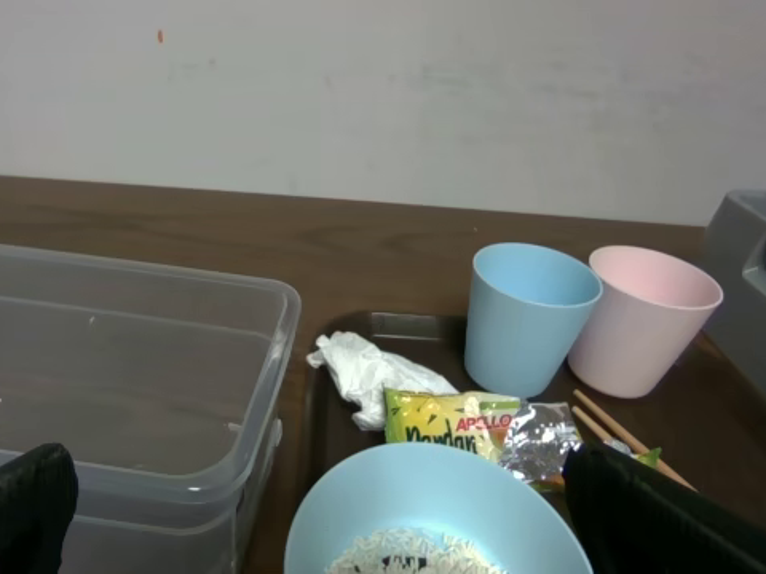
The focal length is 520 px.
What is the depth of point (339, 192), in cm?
61.7
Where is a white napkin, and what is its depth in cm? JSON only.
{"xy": [369, 369], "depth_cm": 31.7}
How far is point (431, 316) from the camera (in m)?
0.396
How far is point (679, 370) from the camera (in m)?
0.376
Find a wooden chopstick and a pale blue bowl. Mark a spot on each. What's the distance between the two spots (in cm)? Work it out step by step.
Wooden chopstick: pixel (610, 421), depth ~ 32.2 cm
Pale blue bowl: pixel (410, 485), depth ~ 24.3 cm
Difference across the image ~ 13.8 cm
Depth difference = 32.2 - 24.3 = 7.9 cm
Straight-line distance = sqrt(difference across the image**2 + depth difference**2) = sqrt(13.8**2 + 7.9**2) = 15.9 cm
